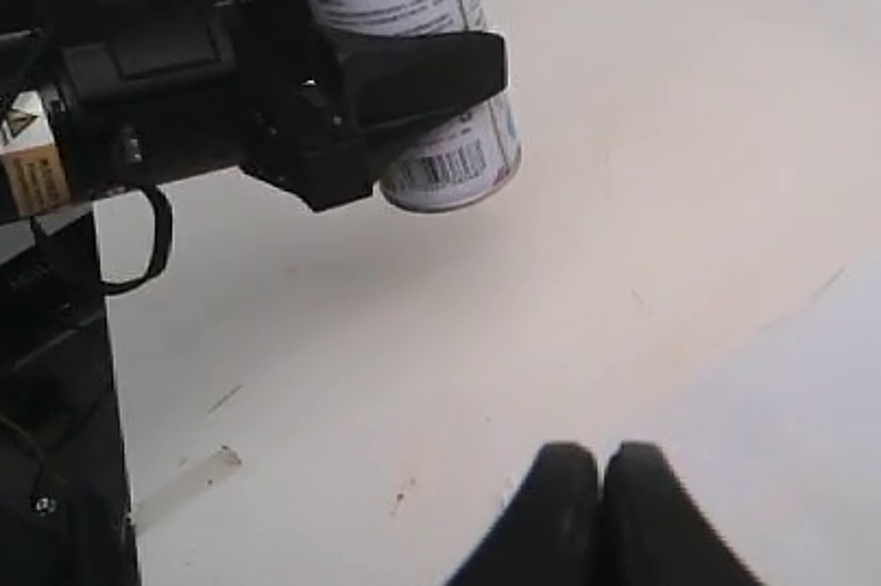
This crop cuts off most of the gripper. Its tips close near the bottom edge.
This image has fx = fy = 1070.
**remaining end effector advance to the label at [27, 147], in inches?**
9.0

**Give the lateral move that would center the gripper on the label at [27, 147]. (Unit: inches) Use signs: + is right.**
-6.7

